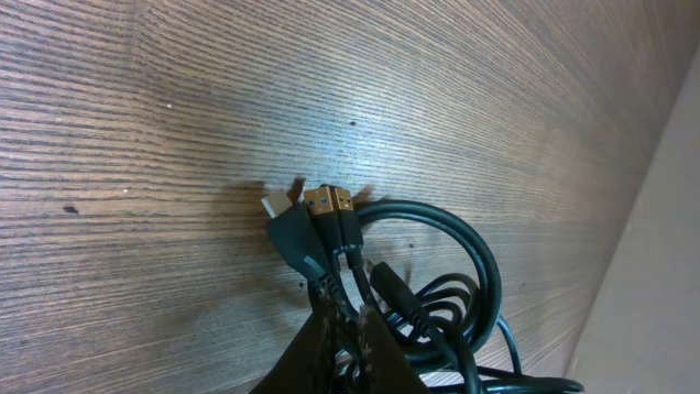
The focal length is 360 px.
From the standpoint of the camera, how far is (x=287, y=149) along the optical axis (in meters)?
0.16

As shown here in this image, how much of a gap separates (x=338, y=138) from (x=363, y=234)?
0.06m

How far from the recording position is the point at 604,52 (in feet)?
1.22

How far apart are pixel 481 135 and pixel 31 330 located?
263 millimetres

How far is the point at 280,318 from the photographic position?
0.609ft

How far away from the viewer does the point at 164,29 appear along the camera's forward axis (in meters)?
0.12

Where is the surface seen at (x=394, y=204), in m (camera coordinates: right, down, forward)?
(0.025, 0.004, 0.202)

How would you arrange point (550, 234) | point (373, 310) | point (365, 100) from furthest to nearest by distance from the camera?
point (550, 234) > point (365, 100) > point (373, 310)

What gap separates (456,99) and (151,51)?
17.4cm

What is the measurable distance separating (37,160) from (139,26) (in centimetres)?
5.0

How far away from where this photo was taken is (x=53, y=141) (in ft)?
0.35

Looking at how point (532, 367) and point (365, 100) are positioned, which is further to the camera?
point (532, 367)

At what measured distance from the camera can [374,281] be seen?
0.546 ft

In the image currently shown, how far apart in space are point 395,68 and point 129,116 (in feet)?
0.41

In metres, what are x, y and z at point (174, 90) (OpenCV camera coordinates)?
(-0.060, -0.037, 0.123)

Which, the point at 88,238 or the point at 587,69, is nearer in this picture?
the point at 88,238

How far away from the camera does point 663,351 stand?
669mm

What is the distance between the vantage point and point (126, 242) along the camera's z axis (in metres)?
0.13

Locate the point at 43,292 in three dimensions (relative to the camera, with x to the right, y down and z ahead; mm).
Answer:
(-100, 31, 115)

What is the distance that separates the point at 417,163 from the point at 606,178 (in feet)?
1.48

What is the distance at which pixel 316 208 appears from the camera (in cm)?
16.1

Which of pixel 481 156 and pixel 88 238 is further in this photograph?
pixel 481 156

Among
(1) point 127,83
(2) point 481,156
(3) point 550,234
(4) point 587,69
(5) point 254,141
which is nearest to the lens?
(1) point 127,83
